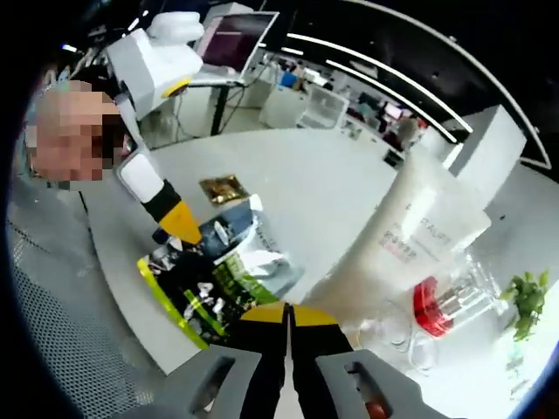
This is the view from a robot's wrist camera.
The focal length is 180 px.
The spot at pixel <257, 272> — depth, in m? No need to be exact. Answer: 0.19
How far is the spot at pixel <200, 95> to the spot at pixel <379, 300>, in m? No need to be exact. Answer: 2.10
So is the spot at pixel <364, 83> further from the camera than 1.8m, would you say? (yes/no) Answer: yes
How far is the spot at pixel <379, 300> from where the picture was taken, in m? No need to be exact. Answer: 0.10
